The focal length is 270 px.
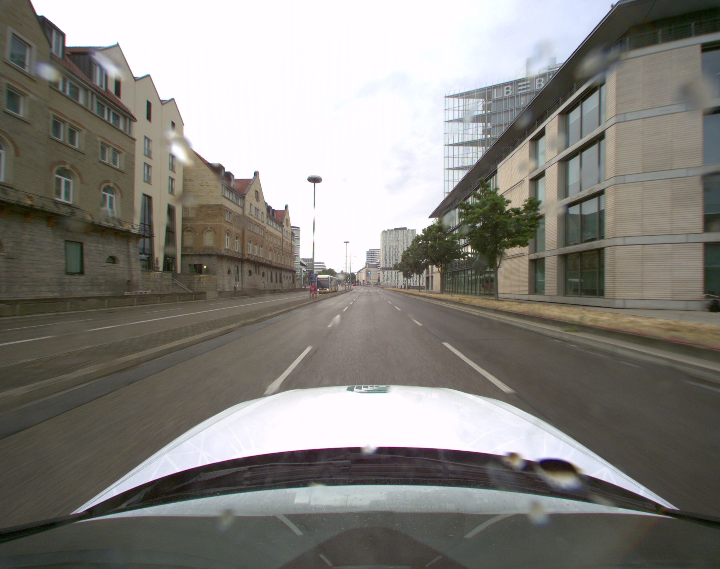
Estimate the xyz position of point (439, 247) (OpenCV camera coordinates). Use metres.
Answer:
(8.98, -4.22, 32.59)

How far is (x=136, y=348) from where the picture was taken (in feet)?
19.6

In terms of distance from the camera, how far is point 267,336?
330 inches

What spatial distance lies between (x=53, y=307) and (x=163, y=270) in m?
21.9

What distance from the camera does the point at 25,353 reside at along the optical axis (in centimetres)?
611

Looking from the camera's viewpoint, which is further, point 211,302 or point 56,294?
point 211,302

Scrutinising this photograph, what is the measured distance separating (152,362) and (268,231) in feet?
178

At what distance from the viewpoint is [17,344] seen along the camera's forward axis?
7.11 metres

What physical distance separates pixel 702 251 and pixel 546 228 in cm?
876

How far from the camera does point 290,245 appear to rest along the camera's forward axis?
2860 inches

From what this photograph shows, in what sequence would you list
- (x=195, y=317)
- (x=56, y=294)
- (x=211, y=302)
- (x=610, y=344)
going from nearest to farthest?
(x=610, y=344) → (x=195, y=317) → (x=56, y=294) → (x=211, y=302)

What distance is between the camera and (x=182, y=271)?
37.6 meters

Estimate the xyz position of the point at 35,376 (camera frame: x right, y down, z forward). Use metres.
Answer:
(-5.10, 1.43, 4.17)

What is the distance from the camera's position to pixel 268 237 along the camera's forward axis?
56184 millimetres

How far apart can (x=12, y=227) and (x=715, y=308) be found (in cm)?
3830

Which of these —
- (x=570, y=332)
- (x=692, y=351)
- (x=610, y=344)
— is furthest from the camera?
(x=570, y=332)

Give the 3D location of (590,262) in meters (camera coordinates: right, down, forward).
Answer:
(17.44, -1.54, 20.85)

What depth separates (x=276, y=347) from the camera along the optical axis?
263 inches

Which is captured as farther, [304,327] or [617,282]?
[617,282]

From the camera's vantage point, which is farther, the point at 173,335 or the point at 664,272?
the point at 664,272

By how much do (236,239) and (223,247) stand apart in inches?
203

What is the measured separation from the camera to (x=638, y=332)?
607cm

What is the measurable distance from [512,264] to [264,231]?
43576 mm
